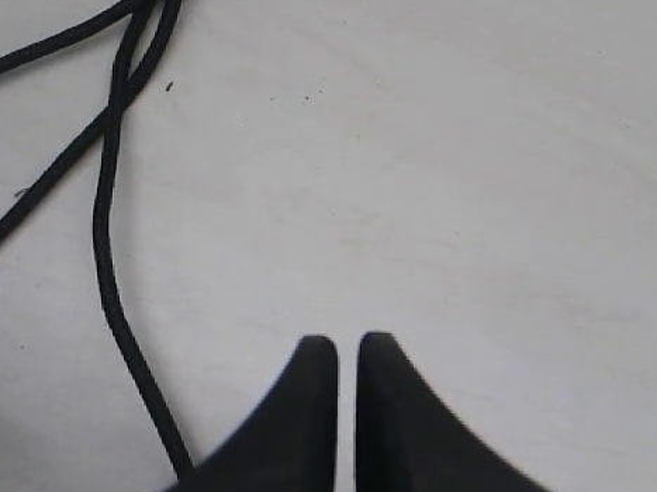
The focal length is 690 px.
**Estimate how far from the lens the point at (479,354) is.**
The camera is separated from the point at (479,354) by 287mm.

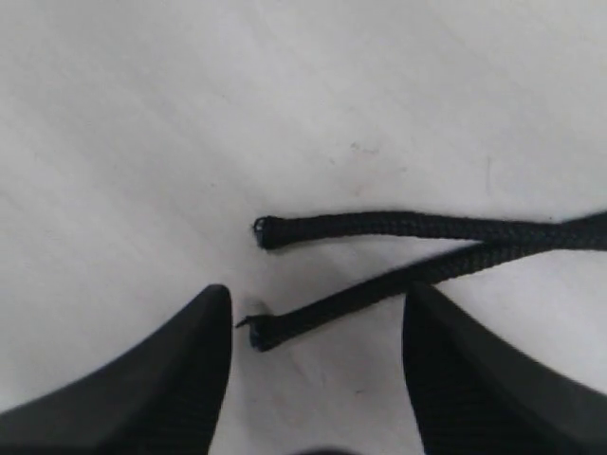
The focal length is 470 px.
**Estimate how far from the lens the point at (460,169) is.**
The camera is separated from the point at (460,169) by 134mm.

